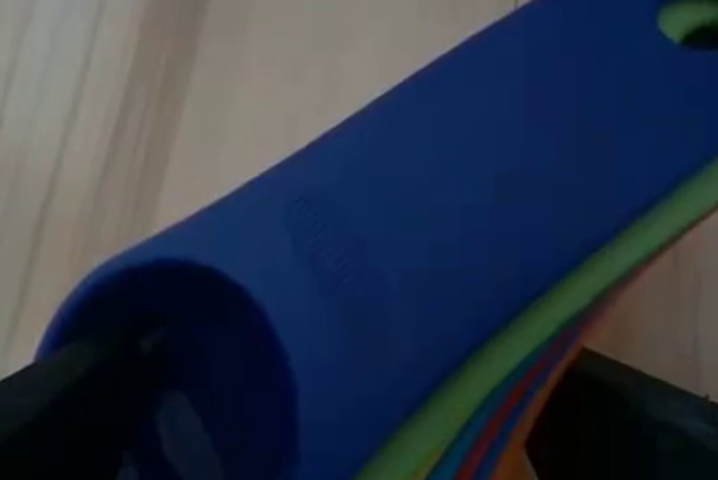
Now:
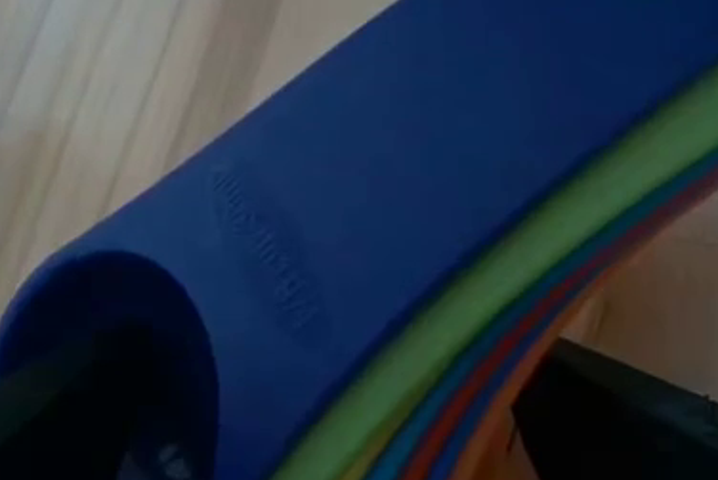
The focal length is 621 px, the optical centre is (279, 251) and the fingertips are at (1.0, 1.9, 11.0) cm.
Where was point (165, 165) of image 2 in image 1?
[104, 166]
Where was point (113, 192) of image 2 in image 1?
[53, 196]
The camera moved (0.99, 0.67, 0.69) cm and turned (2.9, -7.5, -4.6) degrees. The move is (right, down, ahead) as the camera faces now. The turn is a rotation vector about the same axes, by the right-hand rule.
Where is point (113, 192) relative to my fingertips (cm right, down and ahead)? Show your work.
Match in image 1: (53, 196)
Lens distortion: small
Corrected for the turn = (53, 196) rotated by (-2.9, 7.5, 4.6) degrees = (146, 215)
Parallax in x = 146 − 113 = 33 px
Pixels from centre = 146 − 279 = -133 px
Depth = (focal length × move right − pixels from centre × move ahead) / parallax = (621 × 0.99 − (-133) × 0.69) / 33 = (614.79 − (-91.77)) / 33 = 706.56 / 33 = 21.4 cm
Right of the camera = (x − centre x) × depth / focal length = (113 − 279) × 21.4 / 621 = -5.7 cm
Down from the camera = (y − centre y) × depth / focal length = (192 − 251) × 21.4 / 621 = -2.0 cm
From the fingertips = (right, down, depth) − fingertips = (-5.7, -2.0, 21.4) − (1.0, 1.9, 11.0) = (-6.7, -3.9, 10.4) cm
Between the fingers? no
